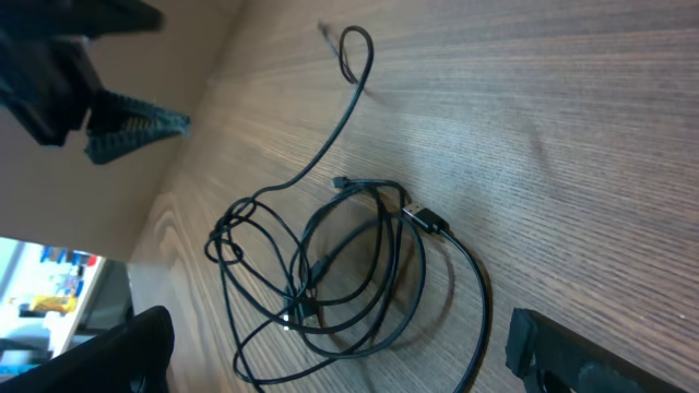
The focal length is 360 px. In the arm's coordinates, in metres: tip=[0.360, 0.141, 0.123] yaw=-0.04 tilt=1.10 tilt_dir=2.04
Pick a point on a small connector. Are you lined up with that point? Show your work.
Small connector: at (430, 223)
Spot straight below the gripper: (529, 348)
Gap right in the picture ≈ -0.046 m
Gap up in the picture ≈ 0.082 m
Picture right, in the arm's axes = (cos(yaw), sin(yaw)) = (cos(-0.04), sin(-0.04)) = (0.999, -0.040)
Picture up, in the arm's axes = (-sin(yaw), cos(yaw)) = (0.040, 0.999)
Move = gap right · picture right + gap up · picture up = -0.046 · (0.999, -0.040) + 0.082 · (0.040, 0.999) = (-0.043, 0.084) m
Goal = tip + move = (0.360, 0.141) + (-0.043, 0.084) = (0.317, 0.225) m
Distance to move = √((-0.043)² + 0.084²) = 0.094 m
Lined up (within 0.02 m)? 0.094 ≥ 0.02, so no
